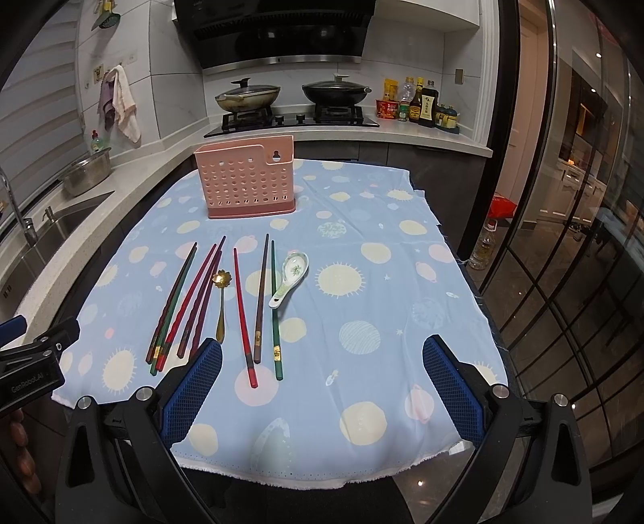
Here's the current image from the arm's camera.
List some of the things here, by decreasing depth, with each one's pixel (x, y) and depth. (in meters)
black gas stove: [352, 116], 1.016 m
dark sauce bottle: [429, 95], 0.961 m
black wok: [338, 92], 0.894 m
pink plastic basket: [246, 177], 0.425 m
white ceramic spoon: [296, 265], 0.367 m
gold spoon: [222, 279], 0.339 m
green chopstick: [159, 342], 0.262 m
red chopstick: [161, 361], 0.242 m

